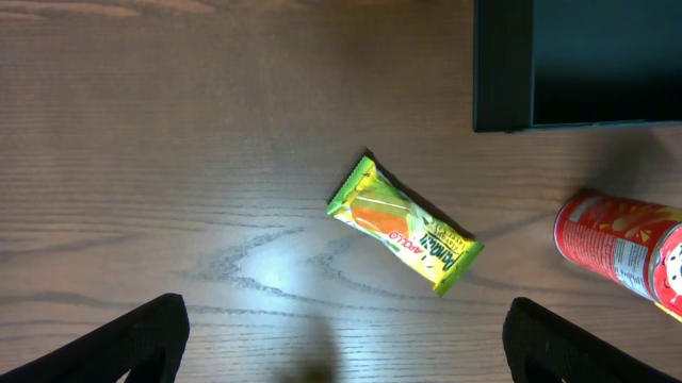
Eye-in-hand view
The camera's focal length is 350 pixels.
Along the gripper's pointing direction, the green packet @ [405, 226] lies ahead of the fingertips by 17.1 centimeters.
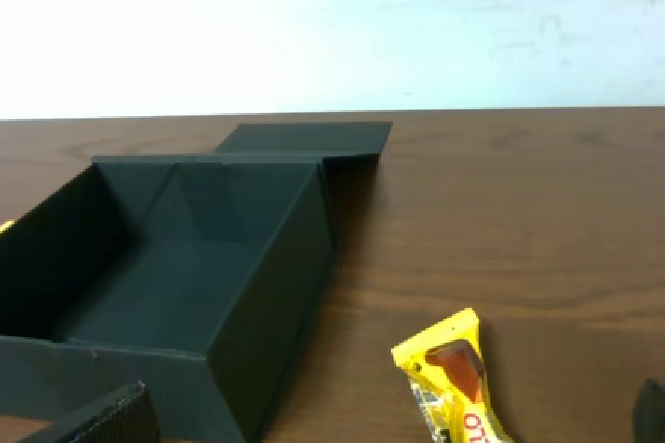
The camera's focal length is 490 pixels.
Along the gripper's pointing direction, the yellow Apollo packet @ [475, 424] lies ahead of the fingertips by 10.1 centimeters.
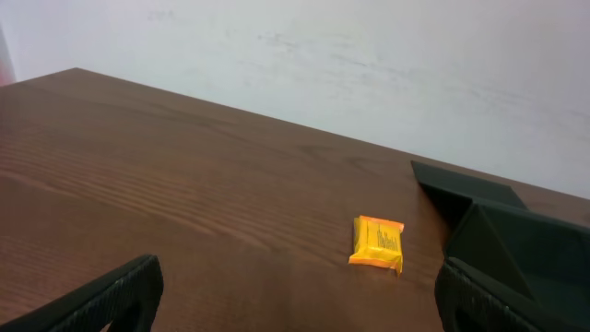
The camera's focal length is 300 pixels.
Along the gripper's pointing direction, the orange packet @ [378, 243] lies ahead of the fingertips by 18.7 centimeters.
